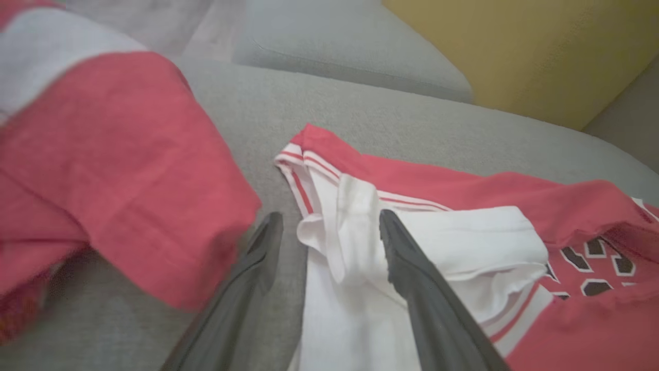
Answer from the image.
the white sleeve seen at column 463, row 231 range from camera (meters): 0.14
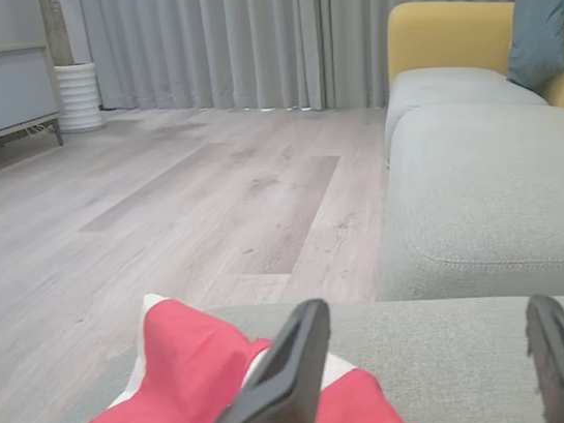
point column 58, row 255 range from camera (meters): 1.63
